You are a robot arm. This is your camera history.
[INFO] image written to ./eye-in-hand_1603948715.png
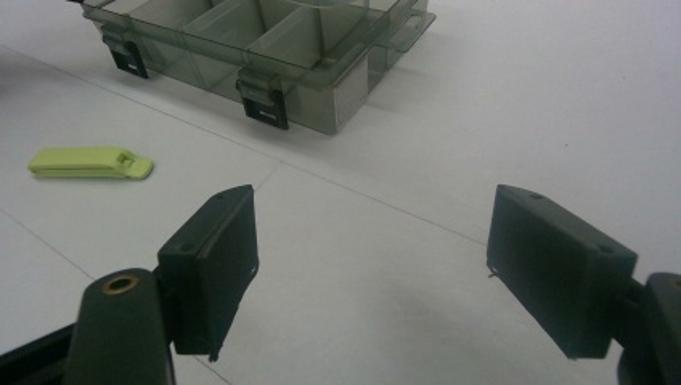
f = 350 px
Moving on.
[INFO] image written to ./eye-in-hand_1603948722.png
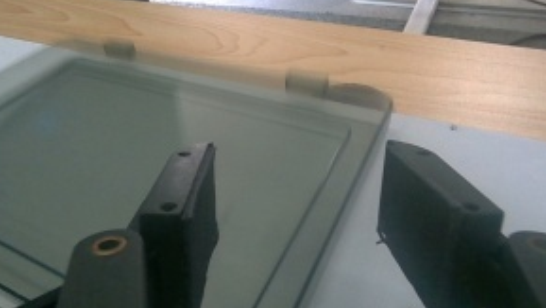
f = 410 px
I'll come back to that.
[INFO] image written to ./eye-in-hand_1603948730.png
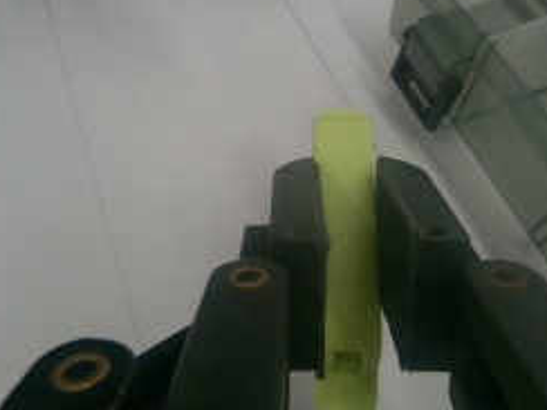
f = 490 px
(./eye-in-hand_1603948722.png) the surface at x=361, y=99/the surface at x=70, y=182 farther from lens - The surface at x=361, y=99
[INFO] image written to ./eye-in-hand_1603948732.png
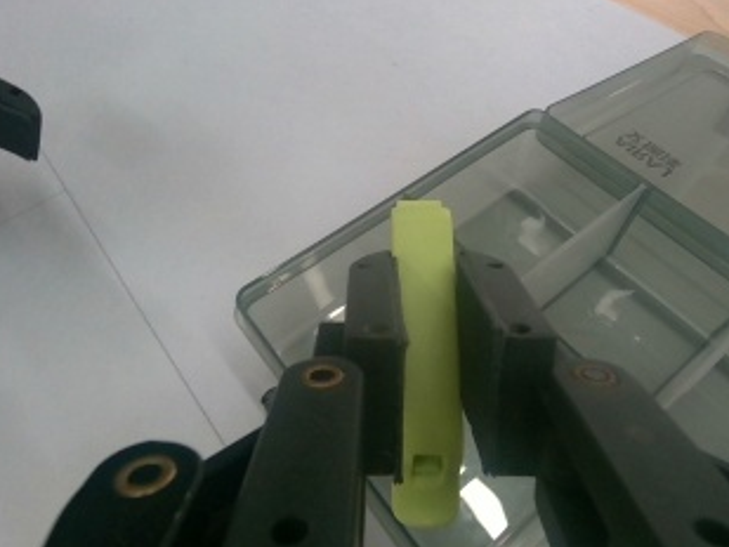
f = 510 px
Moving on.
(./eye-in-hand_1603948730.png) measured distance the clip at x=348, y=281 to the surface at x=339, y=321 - 0.7 centimeters
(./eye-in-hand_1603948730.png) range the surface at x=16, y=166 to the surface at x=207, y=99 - 6.9 centimeters
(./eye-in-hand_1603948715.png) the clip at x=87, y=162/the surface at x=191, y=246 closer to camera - The surface at x=191, y=246
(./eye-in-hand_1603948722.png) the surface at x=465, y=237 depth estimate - 7.1 centimeters
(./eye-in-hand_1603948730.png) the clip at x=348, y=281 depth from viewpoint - 9.1 centimeters
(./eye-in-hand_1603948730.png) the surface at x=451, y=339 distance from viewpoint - 7.5 centimeters
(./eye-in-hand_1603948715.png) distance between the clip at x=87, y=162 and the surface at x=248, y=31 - 12.7 centimeters
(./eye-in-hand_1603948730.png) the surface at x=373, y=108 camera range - 17.3 centimeters
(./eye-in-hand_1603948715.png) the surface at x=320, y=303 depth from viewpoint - 13.6 centimeters
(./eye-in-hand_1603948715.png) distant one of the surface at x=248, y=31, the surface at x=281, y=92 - The surface at x=248, y=31
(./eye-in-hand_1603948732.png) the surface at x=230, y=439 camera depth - 17.1 centimeters
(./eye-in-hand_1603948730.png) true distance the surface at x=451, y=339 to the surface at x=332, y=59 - 13.3 centimeters
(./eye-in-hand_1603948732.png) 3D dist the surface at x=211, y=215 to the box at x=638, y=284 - 17.5 centimeters
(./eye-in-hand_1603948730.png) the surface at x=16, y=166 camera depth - 17.2 centimeters
